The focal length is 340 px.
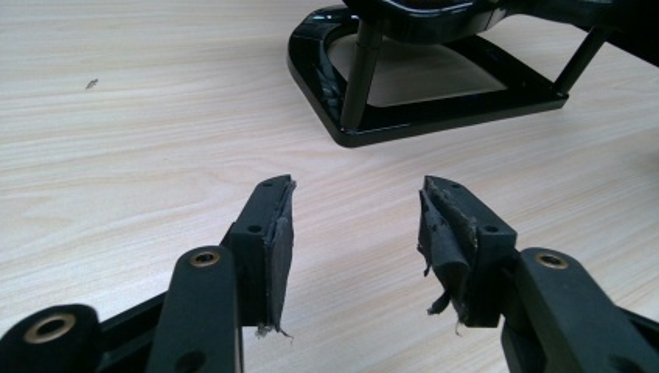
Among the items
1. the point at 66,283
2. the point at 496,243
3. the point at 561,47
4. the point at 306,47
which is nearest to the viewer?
the point at 496,243

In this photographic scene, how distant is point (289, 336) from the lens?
162 millimetres

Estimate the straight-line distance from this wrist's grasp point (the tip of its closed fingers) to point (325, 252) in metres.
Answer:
0.090

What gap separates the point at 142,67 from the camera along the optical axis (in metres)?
0.301

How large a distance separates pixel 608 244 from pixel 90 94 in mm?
401

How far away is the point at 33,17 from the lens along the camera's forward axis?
33.4 cm

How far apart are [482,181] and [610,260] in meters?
0.094

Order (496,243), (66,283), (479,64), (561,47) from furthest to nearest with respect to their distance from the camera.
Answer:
(561,47), (479,64), (66,283), (496,243)

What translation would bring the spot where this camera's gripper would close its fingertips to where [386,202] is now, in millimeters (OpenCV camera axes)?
(29, 3, 116)

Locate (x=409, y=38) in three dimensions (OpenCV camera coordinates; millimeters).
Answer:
(47, -87, 197)

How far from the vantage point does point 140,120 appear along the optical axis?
25.2 cm

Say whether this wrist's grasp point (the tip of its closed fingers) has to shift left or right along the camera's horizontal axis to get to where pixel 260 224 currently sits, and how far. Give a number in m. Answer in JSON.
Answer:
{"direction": "left", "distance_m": 0.026}

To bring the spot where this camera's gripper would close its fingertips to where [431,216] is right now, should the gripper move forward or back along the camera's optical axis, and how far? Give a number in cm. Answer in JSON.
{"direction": "back", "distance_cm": 1.8}

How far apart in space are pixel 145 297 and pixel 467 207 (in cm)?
15.7

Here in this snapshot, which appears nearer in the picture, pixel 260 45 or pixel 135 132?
pixel 135 132

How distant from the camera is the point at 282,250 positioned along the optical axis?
0.085m

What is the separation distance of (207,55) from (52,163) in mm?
174

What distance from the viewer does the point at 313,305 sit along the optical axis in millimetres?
174

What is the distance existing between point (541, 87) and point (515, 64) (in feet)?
0.164

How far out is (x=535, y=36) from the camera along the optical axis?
0.507 metres

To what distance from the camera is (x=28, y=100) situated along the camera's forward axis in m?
0.250

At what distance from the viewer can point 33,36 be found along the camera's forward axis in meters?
0.310

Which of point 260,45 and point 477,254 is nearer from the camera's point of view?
point 477,254

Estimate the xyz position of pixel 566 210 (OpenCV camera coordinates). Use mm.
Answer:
(177, 18, 250)

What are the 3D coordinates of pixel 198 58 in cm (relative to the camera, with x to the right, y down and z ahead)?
(-12.7, -12.4, 32.5)

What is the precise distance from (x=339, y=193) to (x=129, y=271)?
130 millimetres

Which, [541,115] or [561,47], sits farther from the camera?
[561,47]
